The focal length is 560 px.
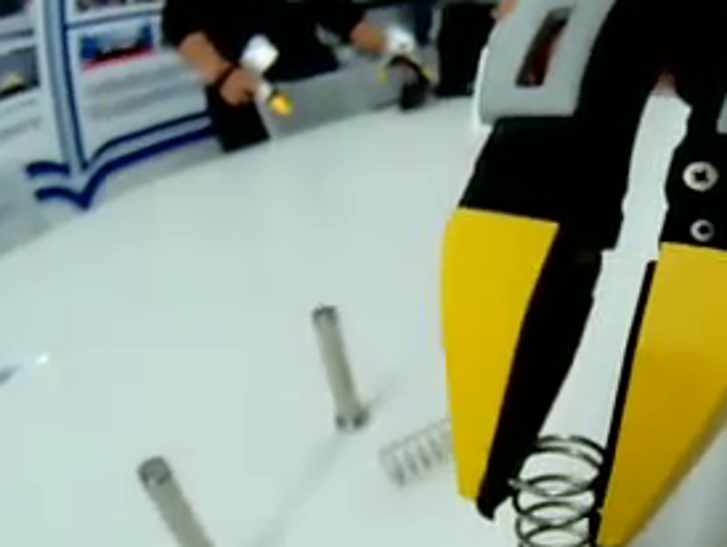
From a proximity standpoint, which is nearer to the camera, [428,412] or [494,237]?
[494,237]

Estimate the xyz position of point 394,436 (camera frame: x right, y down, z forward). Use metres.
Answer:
(0.012, 0.072, 0.245)

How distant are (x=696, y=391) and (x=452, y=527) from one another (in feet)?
0.478

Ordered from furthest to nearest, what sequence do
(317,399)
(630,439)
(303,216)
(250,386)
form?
(303,216), (250,386), (317,399), (630,439)

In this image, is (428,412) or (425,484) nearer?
(425,484)

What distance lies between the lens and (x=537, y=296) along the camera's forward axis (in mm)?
83

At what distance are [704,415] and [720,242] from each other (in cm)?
2.5

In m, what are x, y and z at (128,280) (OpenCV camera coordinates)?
(-0.244, 0.002, 0.545)

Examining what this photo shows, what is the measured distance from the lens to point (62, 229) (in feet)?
2.980

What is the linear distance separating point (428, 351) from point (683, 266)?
0.242 meters

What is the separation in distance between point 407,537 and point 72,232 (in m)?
0.866

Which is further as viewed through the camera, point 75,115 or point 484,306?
point 75,115

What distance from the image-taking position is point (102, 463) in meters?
0.267

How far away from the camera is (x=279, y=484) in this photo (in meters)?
0.230

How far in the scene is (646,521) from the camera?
6.9 centimetres

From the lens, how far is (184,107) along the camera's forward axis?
2.406 meters

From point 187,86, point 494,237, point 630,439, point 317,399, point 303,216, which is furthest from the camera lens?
point 187,86

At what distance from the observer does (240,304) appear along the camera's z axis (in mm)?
425

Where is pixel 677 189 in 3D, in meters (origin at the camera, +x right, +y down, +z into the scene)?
(0.047, -0.014, 0.075)

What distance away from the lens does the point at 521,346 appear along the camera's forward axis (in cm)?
8.3

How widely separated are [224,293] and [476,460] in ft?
1.291

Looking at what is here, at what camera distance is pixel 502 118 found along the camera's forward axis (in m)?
0.102

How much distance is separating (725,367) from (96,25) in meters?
2.458
